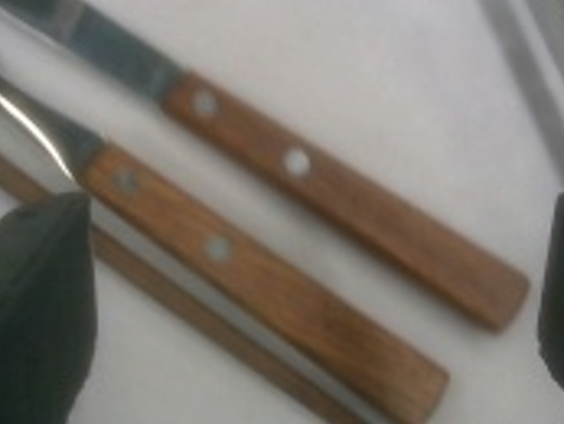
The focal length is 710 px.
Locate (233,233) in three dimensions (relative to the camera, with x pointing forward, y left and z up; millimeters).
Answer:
(165, 12, -5)

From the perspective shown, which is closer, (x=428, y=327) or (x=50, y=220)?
(x=50, y=220)

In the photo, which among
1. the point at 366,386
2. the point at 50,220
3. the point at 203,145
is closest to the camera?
the point at 50,220

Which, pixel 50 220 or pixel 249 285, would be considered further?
pixel 249 285

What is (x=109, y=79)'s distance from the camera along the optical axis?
18.4 cm

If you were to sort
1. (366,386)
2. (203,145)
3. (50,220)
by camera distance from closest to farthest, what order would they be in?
(50,220) < (366,386) < (203,145)

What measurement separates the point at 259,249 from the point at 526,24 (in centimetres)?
9.6

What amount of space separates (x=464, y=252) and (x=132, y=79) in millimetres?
93

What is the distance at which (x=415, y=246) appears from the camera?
16.8 cm

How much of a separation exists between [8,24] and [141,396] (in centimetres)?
10.4

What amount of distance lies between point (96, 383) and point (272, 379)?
0.04 m

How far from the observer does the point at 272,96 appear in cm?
18.5

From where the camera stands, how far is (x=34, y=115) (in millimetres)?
180

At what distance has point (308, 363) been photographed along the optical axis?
17.2cm

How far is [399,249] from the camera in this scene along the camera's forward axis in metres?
0.17

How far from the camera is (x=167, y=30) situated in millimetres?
188

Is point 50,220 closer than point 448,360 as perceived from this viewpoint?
Yes

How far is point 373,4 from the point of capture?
191mm

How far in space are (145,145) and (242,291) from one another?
48 mm

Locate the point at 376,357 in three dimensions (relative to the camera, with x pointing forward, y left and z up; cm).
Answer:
(16.2, -2.1, -3.3)

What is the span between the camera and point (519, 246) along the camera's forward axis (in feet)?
0.59

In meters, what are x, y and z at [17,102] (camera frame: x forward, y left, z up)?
(0.181, 0.069, 0.029)

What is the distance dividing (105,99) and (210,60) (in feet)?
0.10
